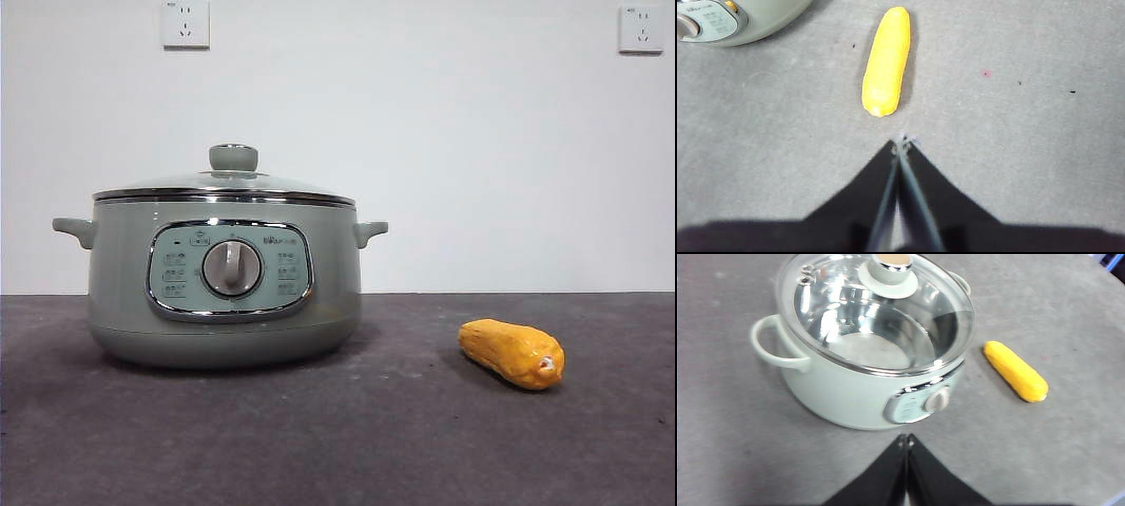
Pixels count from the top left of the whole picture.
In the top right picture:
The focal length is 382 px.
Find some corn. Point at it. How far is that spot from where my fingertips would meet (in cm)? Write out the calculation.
Where the fingertips would meet: pixel (902, 148), depth: about 13.4 cm
Corn: pixel (886, 61), depth: about 40.6 cm
Forward = object depth - fingertip depth = 40.6 - 13.4 = 27.2 cm
Right of the fingertips: about -1.8 cm
Down from the fingertips: about -4.0 cm
Total distance = sqrt(forward^2 + right^2 + down^2) = sqrt(27.2^2 + (-1.8)^2 + (-4.0)^2) = 27.6 cm
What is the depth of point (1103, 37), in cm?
41.9
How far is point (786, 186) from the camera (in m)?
0.399
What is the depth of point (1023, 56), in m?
0.423
